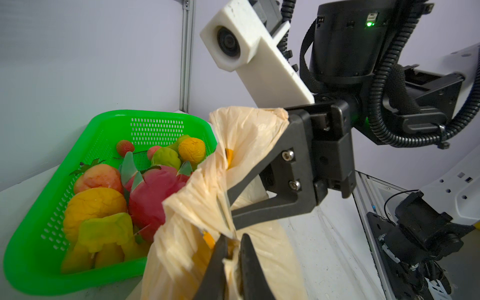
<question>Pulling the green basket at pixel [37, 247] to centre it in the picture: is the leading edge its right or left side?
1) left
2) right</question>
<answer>2) right</answer>
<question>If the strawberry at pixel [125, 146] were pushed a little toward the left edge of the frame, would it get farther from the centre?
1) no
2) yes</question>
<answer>2) yes</answer>
